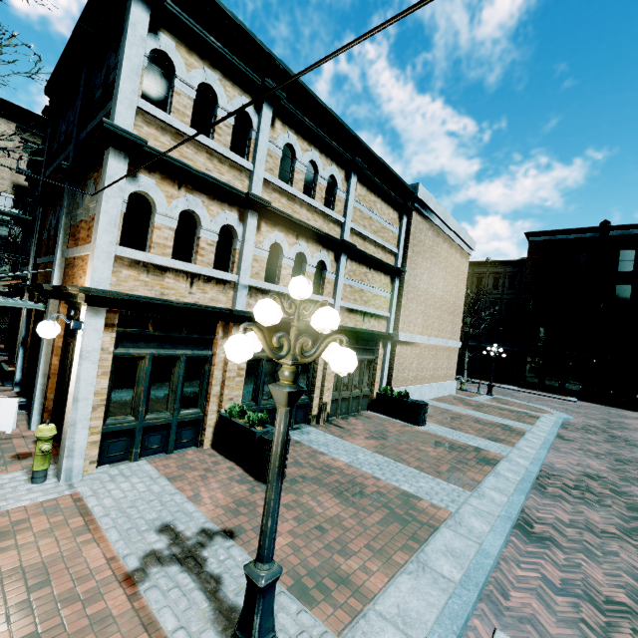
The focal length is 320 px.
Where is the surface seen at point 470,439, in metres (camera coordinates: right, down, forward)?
(5.34, 4.25, 11.28)

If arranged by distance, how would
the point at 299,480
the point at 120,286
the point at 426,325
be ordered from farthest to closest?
the point at 426,325 > the point at 299,480 > the point at 120,286

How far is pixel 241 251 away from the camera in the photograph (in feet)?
26.0

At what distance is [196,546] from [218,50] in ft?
30.7

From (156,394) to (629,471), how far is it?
1465cm

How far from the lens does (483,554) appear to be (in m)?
5.02

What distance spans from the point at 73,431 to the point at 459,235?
2004cm

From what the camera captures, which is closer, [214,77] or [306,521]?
[306,521]

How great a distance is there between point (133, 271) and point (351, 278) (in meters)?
7.22

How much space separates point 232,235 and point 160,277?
2.16 meters

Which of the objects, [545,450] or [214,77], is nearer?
[214,77]

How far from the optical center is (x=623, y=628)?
13.6 ft

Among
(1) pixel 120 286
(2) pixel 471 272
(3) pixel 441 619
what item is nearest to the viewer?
(3) pixel 441 619

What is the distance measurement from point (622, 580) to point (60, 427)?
35.4ft

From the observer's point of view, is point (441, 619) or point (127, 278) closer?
point (441, 619)

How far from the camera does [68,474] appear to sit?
5.54 metres

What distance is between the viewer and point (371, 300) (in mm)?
12805

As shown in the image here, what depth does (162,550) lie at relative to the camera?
4.26m

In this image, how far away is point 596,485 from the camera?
886 centimetres

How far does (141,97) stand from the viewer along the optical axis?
620cm

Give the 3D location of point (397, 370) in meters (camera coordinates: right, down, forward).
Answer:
(3.71, 2.44, 15.13)

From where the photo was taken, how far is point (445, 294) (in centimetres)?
1906

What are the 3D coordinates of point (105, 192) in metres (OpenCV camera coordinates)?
(-3.76, -2.22, 5.61)
